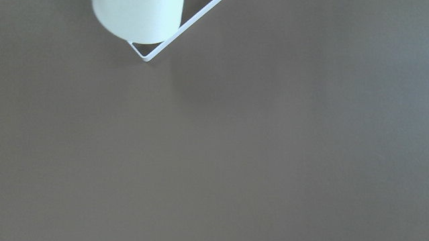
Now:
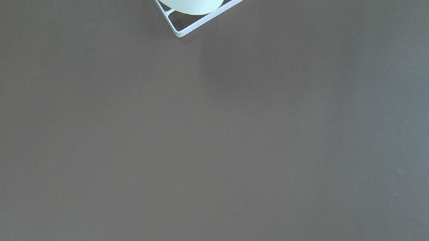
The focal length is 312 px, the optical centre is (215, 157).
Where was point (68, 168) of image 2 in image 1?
[38, 237]
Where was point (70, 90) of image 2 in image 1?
[19, 163]
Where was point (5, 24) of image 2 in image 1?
out of view
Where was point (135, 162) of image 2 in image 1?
[99, 215]
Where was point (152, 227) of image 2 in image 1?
out of view
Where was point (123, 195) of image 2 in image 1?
out of view
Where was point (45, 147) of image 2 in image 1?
[11, 223]
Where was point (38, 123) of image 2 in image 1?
out of view
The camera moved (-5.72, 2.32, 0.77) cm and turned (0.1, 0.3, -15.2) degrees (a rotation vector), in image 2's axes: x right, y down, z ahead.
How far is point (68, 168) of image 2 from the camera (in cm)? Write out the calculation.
Match in image 1: (38, 237)
Lens distortion: small
Without the rotation = (38, 237) rotated by (-0.1, -0.3, 15.2) degrees = (21, 188)
Parallax in x = 21 - 68 = -47 px
Pixels from centre = 21 - 215 = -194 px
Depth = (focal length * move right - pixels from centre * move ahead) / parallax = (312 * (-5.72) - (-194) * 0.77) / (-47) = (-1784.64 - (-149.38)) / (-47) = -1635.26 / (-47) = 34.8 cm
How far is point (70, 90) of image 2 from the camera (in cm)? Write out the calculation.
Match in image 1: (19, 163)
Lens distortion: small
Without the rotation = (19, 163) rotated by (-0.1, -0.3, 15.2) degrees = (22, 112)
Parallax in x = 22 - 70 = -48 px
Pixels from centre = 22 - 215 = -193 px
Depth = (focal length * move right - pixels from centre * move ahead) / parallax = (312 * (-5.72) - (-193) * 0.77) / (-48) = (-1784.64 - (-148.61)) / (-48) = -1636.03 / (-48) = 34.1 cm
